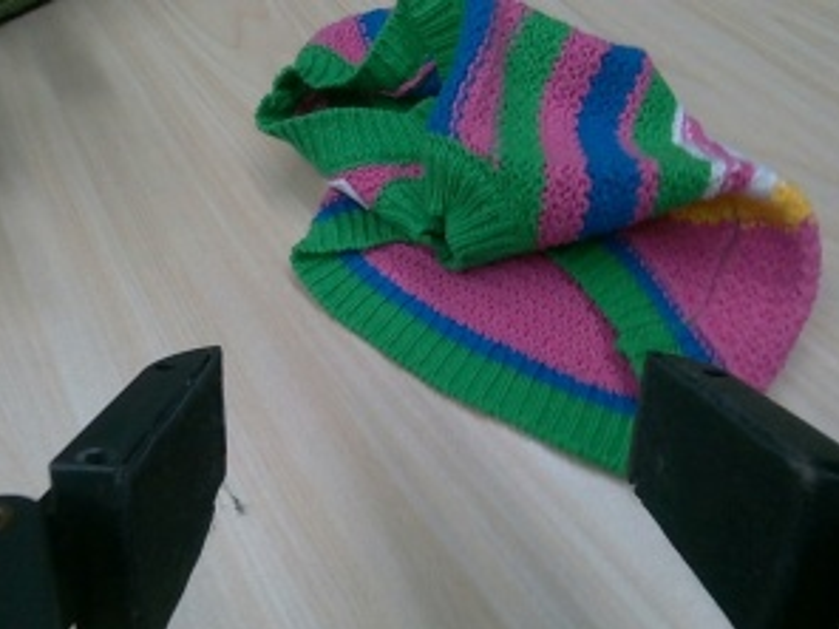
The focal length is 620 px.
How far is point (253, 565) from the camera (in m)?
0.183
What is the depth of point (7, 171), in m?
0.278
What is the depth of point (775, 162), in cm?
22.0
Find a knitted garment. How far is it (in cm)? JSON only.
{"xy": [551, 239], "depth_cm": 18.9}
